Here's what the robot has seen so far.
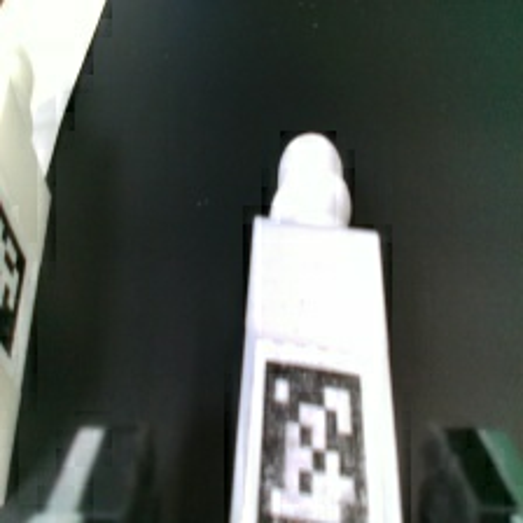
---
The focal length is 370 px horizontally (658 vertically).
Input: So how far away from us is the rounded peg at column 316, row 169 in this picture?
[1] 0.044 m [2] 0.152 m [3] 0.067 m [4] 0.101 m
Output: 4
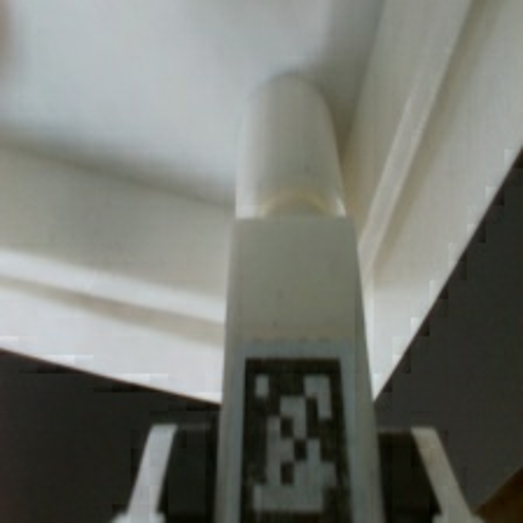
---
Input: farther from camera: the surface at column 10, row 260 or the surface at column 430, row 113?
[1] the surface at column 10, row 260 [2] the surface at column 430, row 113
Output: 1
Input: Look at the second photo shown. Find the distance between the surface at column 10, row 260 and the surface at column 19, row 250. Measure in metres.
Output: 0.003 m
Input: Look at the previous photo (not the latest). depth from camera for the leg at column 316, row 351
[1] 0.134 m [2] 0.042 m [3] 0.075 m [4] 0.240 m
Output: 3
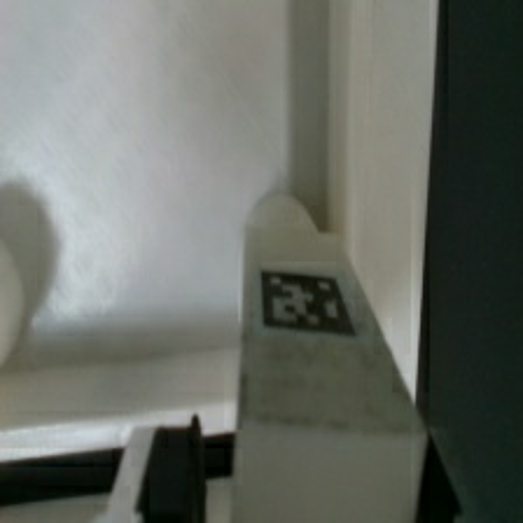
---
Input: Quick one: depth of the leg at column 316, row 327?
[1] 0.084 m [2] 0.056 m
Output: 1
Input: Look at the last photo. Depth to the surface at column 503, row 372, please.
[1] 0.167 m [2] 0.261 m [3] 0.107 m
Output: 1
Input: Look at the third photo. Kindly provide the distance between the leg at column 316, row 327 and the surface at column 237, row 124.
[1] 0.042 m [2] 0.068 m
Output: 2
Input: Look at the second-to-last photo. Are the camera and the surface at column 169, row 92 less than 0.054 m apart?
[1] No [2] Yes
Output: 1
